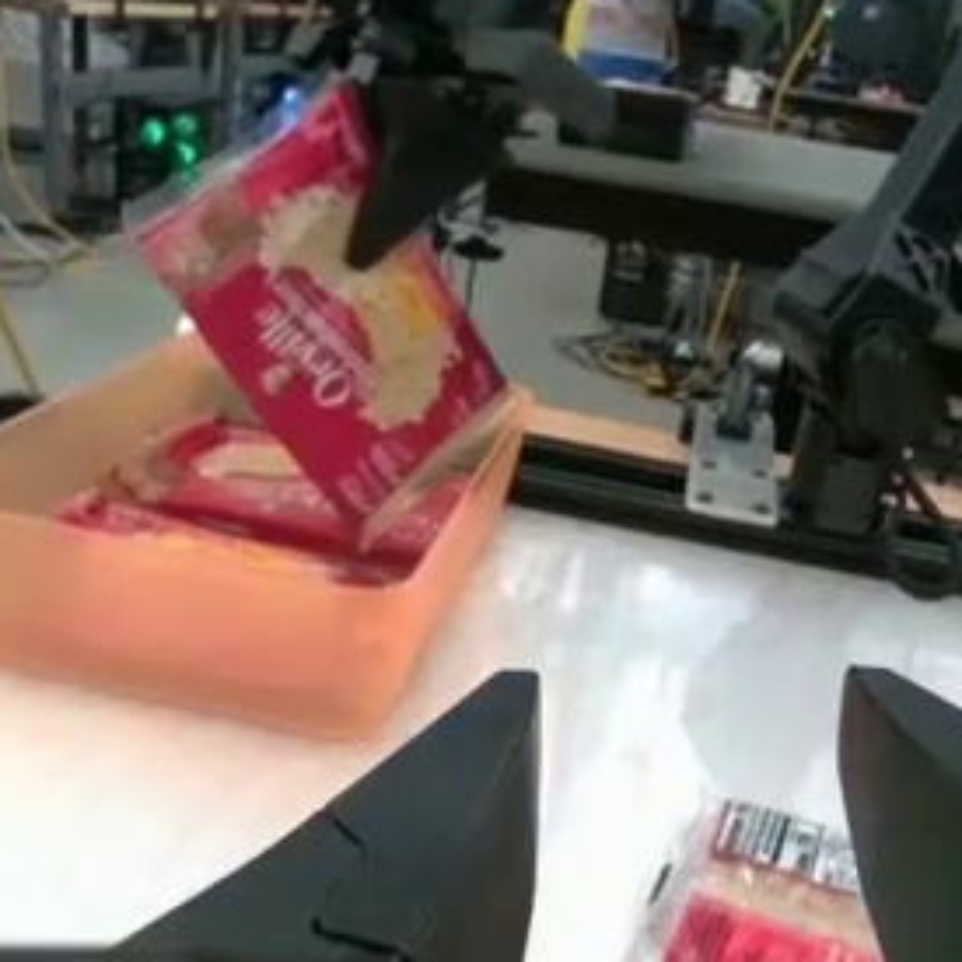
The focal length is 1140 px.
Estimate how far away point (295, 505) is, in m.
0.534
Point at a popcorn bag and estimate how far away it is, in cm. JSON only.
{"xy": [348, 348], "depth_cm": 48.3}
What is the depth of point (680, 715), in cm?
46.1
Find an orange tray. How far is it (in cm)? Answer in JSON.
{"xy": [194, 627], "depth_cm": 39.2}
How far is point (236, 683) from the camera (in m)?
0.402
